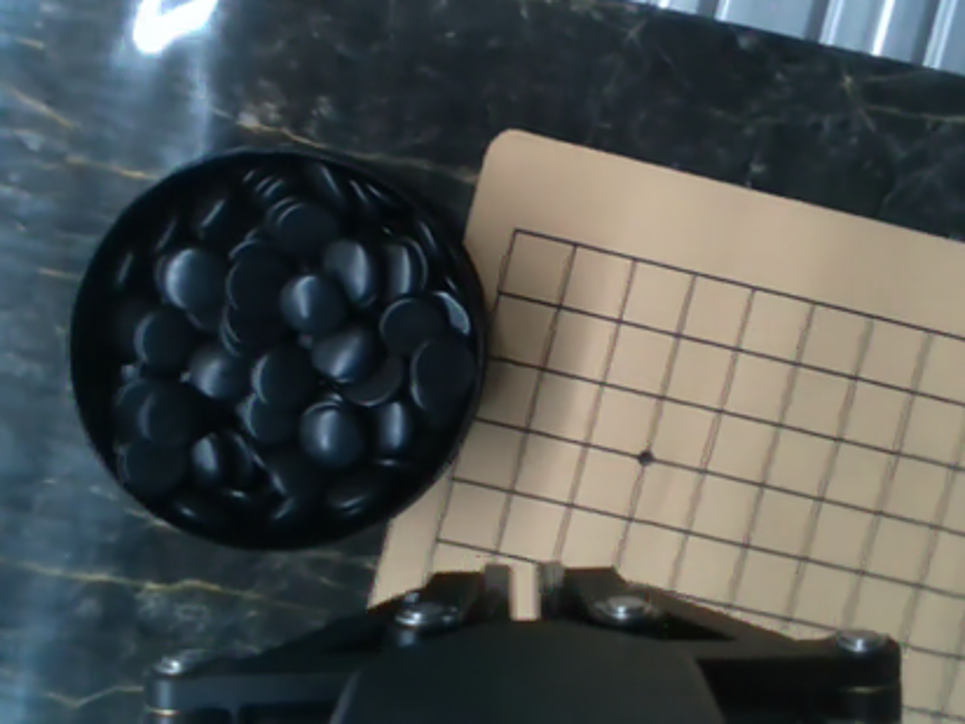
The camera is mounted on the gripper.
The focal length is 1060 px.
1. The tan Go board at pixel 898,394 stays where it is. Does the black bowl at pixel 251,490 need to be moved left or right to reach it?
right
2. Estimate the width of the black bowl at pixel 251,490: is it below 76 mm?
no
